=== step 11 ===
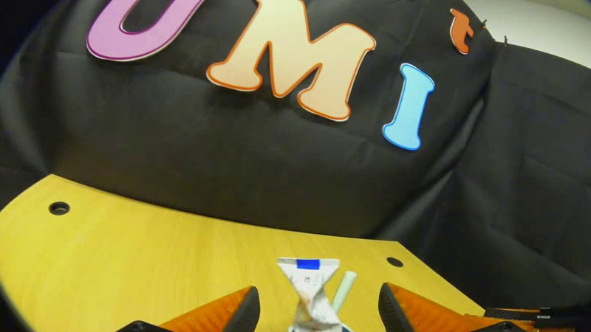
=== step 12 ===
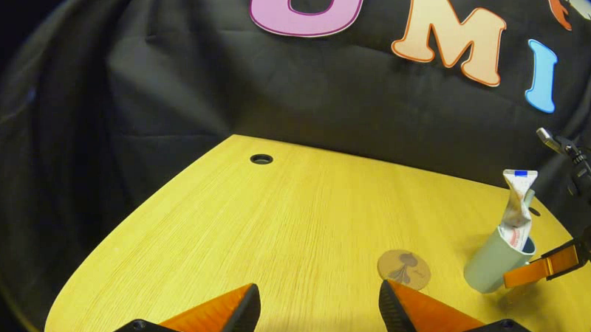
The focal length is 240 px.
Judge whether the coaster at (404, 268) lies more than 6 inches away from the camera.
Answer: Yes
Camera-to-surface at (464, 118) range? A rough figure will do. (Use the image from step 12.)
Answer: Approximately 20 inches
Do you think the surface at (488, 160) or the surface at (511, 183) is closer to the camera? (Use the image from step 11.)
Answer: The surface at (511, 183)
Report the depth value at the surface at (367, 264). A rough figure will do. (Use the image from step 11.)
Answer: Approximately 20 inches
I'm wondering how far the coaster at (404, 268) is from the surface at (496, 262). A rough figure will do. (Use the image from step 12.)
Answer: Approximately 5 inches
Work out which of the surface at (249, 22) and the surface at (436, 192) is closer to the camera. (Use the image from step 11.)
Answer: The surface at (249, 22)
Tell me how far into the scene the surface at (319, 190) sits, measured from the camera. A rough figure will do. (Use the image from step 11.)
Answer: Approximately 23 inches
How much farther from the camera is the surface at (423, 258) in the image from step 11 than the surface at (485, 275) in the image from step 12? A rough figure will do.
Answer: 20 inches
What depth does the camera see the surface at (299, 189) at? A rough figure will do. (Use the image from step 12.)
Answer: Approximately 17 inches
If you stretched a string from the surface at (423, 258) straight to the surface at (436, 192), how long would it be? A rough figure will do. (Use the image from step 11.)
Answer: Approximately 11 inches
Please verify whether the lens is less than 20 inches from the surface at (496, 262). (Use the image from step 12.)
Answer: Yes
